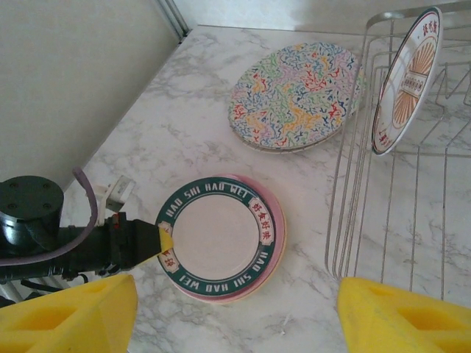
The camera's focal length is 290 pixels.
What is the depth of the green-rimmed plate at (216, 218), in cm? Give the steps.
Actual size: about 18.6 cm
Edge pixels: (212, 177), (220, 295)
Apparent size = sqrt((220 - 212)^2 + (295 - 177)^2) = 118 px
Distance = focal length * actual size / apparent size = 290 * 18.6 / 118 = 45.7 cm
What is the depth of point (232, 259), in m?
0.435
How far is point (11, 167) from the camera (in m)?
0.642
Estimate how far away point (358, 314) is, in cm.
8.0
